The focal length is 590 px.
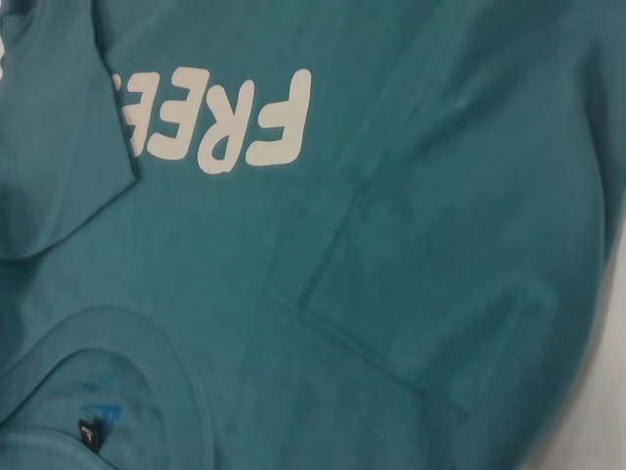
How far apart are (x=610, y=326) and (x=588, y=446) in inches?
1.47

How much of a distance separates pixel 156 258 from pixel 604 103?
0.219m

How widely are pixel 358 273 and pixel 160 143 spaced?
0.154 meters

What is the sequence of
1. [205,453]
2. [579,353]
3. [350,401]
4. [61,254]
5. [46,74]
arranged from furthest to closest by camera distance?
[46,74] > [61,254] > [205,453] > [350,401] > [579,353]

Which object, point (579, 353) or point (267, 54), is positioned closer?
point (579, 353)

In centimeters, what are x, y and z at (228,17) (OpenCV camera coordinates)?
(-4.9, -11.8, 32.1)

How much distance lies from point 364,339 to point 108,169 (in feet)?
0.668

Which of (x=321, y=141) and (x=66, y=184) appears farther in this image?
(x=66, y=184)

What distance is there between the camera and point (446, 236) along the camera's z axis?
22.0cm

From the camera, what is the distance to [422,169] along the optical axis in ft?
0.759

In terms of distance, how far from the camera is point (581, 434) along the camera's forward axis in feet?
0.604

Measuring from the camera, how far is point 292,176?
0.884 ft

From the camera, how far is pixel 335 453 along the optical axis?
0.228m

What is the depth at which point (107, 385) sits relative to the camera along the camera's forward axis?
0.311 metres

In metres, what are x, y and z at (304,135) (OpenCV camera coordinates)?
(-0.006, -0.046, 0.271)

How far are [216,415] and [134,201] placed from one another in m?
0.134

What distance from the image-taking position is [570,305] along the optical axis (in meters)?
0.191

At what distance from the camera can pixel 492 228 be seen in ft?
0.689

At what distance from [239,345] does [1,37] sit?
358mm

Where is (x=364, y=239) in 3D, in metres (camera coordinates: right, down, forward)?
(0.019, 0.001, 0.240)

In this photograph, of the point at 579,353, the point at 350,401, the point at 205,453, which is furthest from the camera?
the point at 205,453

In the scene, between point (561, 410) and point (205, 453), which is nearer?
point (561, 410)

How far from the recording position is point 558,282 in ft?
0.637
